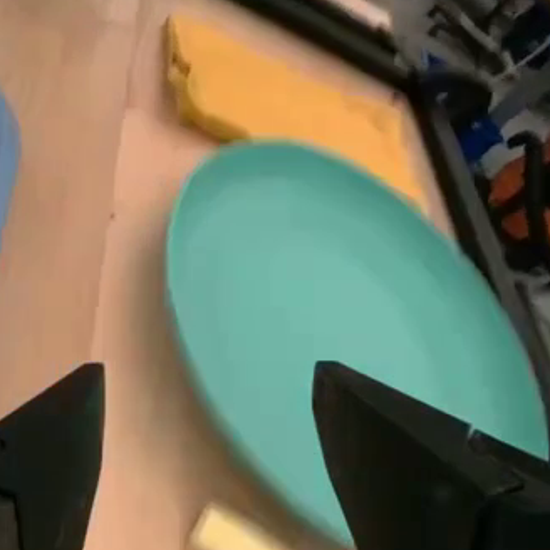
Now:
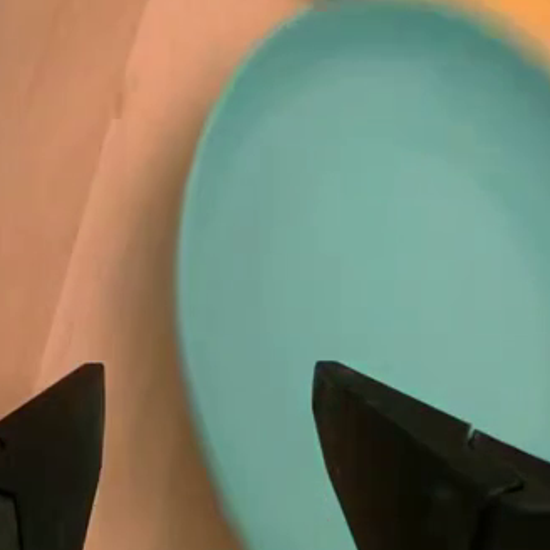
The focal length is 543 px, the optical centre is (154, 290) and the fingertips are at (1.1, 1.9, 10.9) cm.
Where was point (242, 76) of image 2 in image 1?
[187, 190]
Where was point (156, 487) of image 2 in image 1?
[173, 453]
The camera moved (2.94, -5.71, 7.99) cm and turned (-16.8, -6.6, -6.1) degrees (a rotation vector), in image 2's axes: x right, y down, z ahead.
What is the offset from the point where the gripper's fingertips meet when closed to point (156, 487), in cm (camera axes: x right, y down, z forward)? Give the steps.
Same point in image 1: (173, 453)
Lens distortion: small
Without the rotation = (173, 453) rotated by (16.8, 6.6, 6.1) degrees = (226, 294)
Shift in y = 294 - 487 = -193 px
Pixels from centre = 294 - 290 = 4 px
Depth = (focal length * move down - pixels from centre * move ahead) / shift = (543 * (-5.71) - 4 * 7.99) / (-193) = (-3100.53 - 31.96) / (-193) = -3132.49 / (-193) = 16.2 cm
Right of the camera = (x - centre x) * depth / focal length = (156 - 154) * 16.2 / 543 = 0.1 cm
Down from the camera = (y - centre y) * depth / focal length = (487 - 290) * 16.2 / 543 = 5.9 cm
Offset = (right, down, depth) - fingertips = (0.1, 5.9, 16.2) - (1.1, 1.9, 10.9) = (-1.0, 4.0, 5.3) cm
Between the fingers? no
